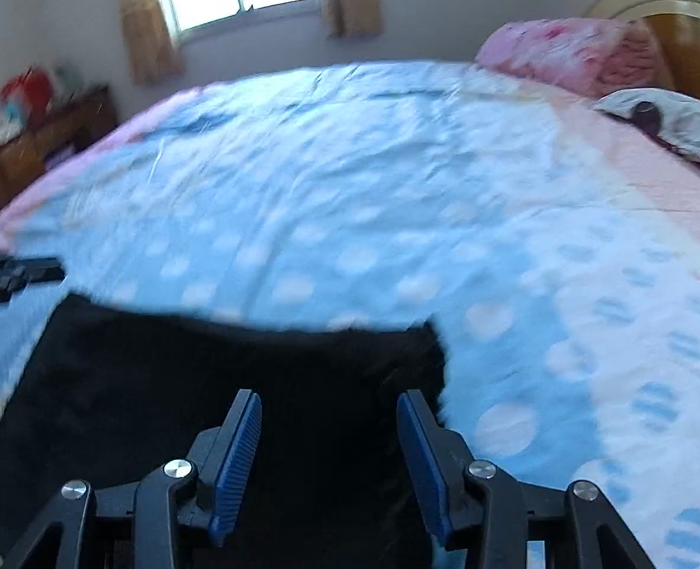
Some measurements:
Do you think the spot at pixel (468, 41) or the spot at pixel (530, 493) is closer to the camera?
spot at pixel (530, 493)
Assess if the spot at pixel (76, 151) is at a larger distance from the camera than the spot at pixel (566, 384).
Yes
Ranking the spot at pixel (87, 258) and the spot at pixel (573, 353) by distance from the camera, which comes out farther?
spot at pixel (87, 258)
